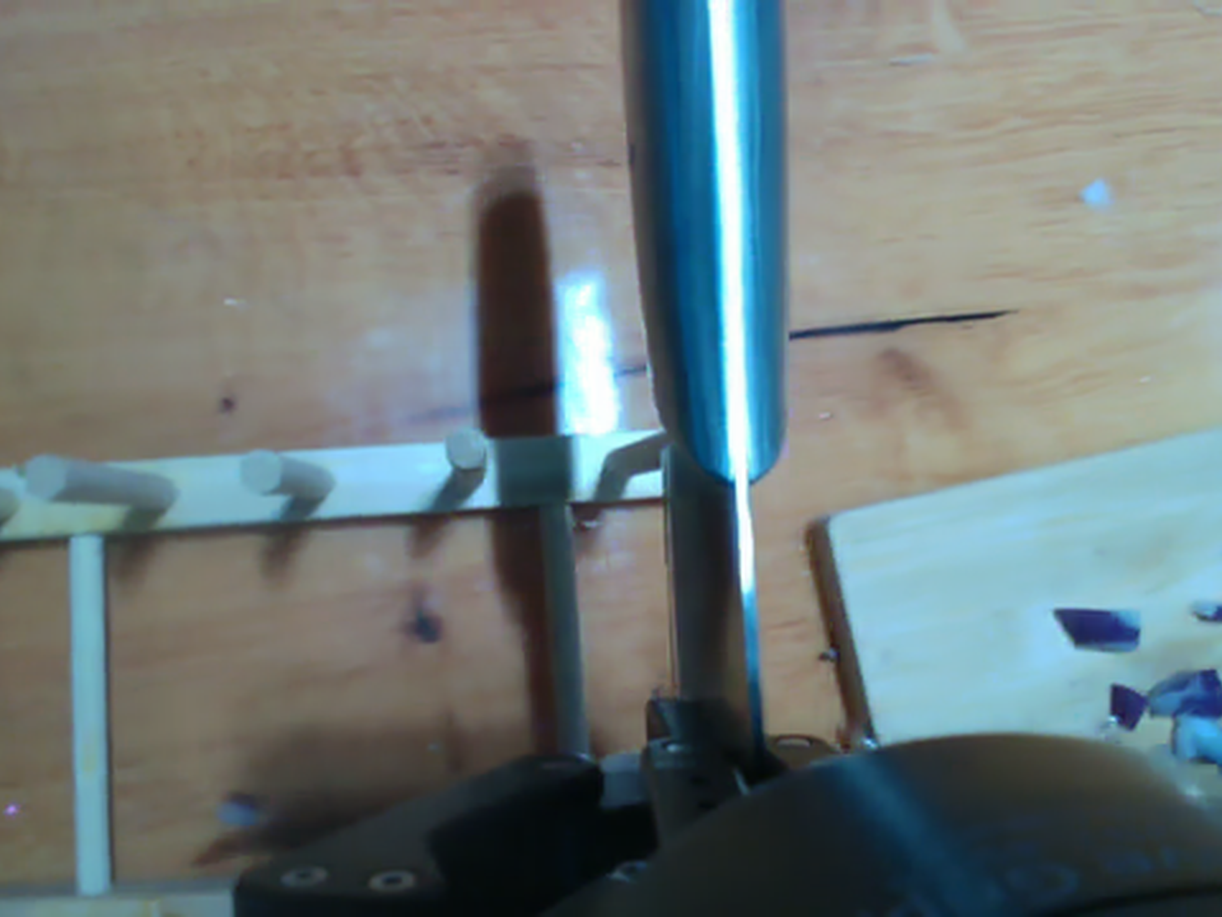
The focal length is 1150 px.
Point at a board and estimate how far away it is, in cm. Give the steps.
Location: (1154, 526)
Endpoints: (1052, 468), (1107, 716)
Apparent span = √((1107 - 1052)² + (716 - 468)²) = 254 px
Actual span ≈ 7.0 cm
Distance = focal length · actual span / apparent span = 1150 · 7.0 / 254 = 31.7 cm
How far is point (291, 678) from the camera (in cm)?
33.2
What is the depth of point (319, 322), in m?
0.339
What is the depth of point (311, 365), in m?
0.338
